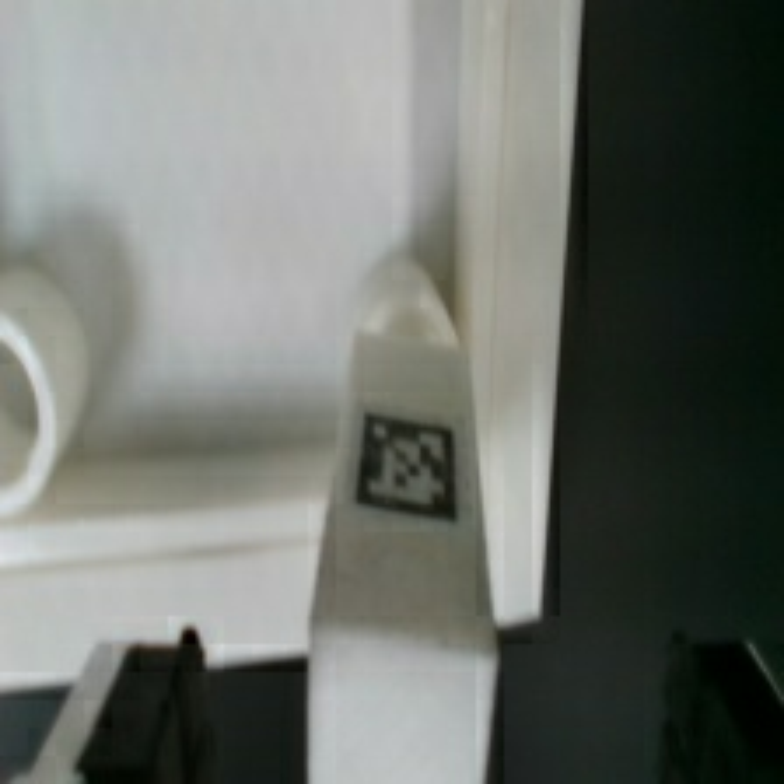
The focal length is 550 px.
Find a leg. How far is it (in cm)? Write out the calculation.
Pixel: (404, 526)
Edges: (327, 521), (481, 521)
Size in the image = 481 - 327 = 154 px
Actual size ≈ 2.9 cm
Depth = focal length * actual size / size in the image = 550 * 2.9 / 154 = 10.4 cm
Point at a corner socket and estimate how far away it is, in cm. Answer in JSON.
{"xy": [29, 369], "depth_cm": 14.6}
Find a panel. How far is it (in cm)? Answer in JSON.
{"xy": [246, 211], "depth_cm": 17.0}
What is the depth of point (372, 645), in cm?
8.9
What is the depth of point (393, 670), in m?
0.090
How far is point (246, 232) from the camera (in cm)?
17.2
